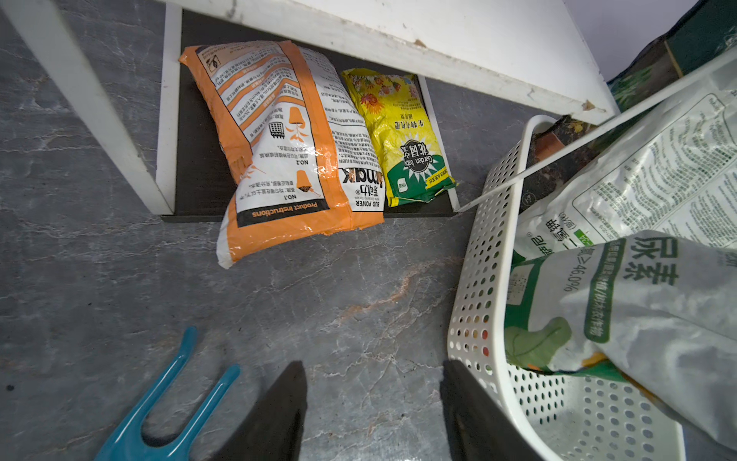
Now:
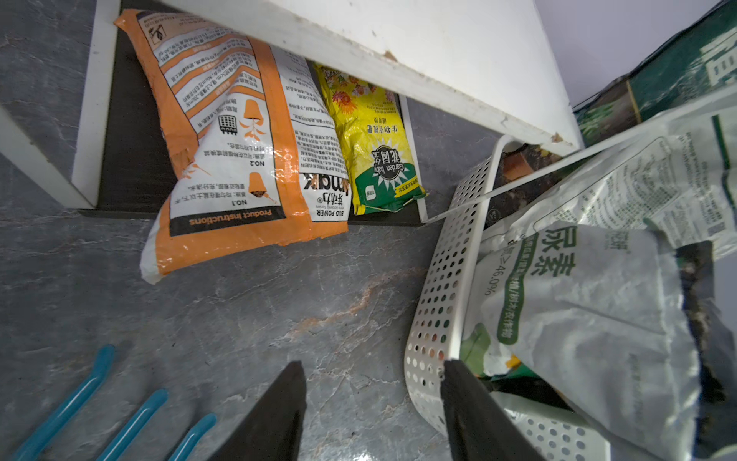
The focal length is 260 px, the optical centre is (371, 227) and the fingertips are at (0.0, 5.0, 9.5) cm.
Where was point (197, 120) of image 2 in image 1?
[249, 131]
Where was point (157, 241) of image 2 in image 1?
[228, 232]
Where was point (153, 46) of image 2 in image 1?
[210, 74]
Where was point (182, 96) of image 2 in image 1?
[236, 112]
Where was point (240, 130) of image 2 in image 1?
[286, 134]
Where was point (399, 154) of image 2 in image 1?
[426, 147]
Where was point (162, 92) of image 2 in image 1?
[219, 111]
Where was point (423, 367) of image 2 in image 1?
[469, 350]
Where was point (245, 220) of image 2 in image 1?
[296, 212]
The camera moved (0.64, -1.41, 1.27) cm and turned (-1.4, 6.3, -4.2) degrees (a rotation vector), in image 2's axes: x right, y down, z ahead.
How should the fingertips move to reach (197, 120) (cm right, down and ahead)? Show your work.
Same point in image 1: (249, 131)
Lens distortion: small
With the camera's turn undone = (249, 131) rotated by (1.4, -6.3, 4.2) degrees = (219, 107)
Parallax in x = 219 − 197 = 22 px
Pixels from centre = 219 − 371 = -152 px
Depth = (focal length × move right − pixels from centre × move ahead) ÷ parallax = (260 × 0.64 − (-152) × 1.27) ÷ 22 = (166.4 − (-193.04)) ÷ 22 = 359.44 ÷ 22 = 16.3 cm
Right of the camera ≈ -11.0 cm
Down from the camera ≈ -6.3 cm
Offset = (right, down, depth) − fingertips = (-11.0, -6.3, 16.3) − (0.0, 5.0, 9.5) = (-11.0, -11.3, 6.8) cm
Between the fingers? no
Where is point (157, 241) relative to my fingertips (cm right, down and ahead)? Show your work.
Same point in image 1: (228, 232)
Lens distortion: small
With the camera's turn undone = (228, 232) rotated by (1.4, -6.3, 4.2) degrees = (188, 213)
Parallax in x = 188 − 157 = 31 px
Pixels from centre = 188 − 371 = -183 px
Depth = (focal length × move right − pixels from centre × move ahead) ÷ parallax = (260 × 0.64 − (-183) × 1.27) ÷ 31 = (166.4 − (-232.41)) ÷ 31 = 398.81 ÷ 31 = 12.9 cm
Right of the camera = (x − centre x) × depth ÷ focal length = (157 − 371) × 12.9 ÷ 260 = -10.6 cm
Down from the camera = (y − centre y) × depth ÷ focal length = (241 − 227) × 12.9 ÷ 260 = 0.7 cm
Offset = (right, down, depth) − fingertips = (-10.6, 0.7, 12.9) − (0.0, 5.0, 9.5) = (-10.6, -4.3, 3.4) cm
Between the fingers? no
